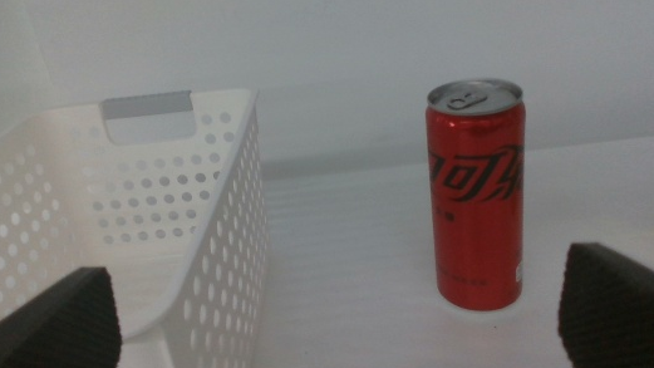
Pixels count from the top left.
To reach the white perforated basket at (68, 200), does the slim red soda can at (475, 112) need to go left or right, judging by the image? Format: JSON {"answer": "left"}
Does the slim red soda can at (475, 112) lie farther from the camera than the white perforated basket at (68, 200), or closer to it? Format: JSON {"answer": "closer"}
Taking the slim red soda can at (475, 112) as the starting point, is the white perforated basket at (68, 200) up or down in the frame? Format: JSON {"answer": "down"}
